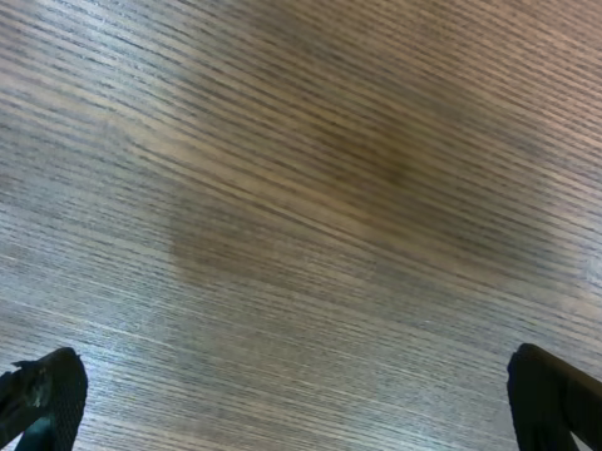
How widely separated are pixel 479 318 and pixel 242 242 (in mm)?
87

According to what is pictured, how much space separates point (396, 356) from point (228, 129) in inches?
3.80

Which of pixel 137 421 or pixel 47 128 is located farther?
pixel 137 421

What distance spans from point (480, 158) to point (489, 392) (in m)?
0.09

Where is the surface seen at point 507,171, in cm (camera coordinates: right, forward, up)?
(6.6, 13.1, 1.8)

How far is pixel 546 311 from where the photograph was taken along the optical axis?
0.14m

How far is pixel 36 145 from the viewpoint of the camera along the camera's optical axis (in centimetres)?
12.0

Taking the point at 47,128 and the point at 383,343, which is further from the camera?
the point at 383,343

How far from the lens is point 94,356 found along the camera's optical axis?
13.8cm

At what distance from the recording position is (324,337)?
0.14 m

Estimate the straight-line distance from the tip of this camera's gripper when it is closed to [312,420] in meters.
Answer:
0.07

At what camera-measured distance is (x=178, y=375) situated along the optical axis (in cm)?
14.1

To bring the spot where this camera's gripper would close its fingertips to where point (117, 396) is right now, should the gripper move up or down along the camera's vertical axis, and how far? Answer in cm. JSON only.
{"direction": "down", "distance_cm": 2.7}

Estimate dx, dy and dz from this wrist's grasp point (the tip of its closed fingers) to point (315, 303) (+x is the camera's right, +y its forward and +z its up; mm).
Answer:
(7, 43, 7)

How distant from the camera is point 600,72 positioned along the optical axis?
126 millimetres

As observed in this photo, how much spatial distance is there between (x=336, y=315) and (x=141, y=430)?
8.3 centimetres

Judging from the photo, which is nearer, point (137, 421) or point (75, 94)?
point (75, 94)

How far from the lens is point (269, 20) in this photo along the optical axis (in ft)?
0.38

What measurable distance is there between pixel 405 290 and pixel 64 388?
0.10 m

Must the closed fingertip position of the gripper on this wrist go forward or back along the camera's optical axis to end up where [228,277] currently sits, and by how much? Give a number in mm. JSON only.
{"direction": "forward", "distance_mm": 39}

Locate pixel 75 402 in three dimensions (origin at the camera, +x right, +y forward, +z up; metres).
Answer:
(-0.051, 0.091, -0.040)

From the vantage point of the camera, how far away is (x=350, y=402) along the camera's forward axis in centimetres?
14.8

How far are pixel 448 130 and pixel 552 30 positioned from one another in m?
0.04

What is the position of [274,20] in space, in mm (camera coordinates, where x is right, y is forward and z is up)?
(-8, 117, 59)

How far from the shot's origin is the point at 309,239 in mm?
133
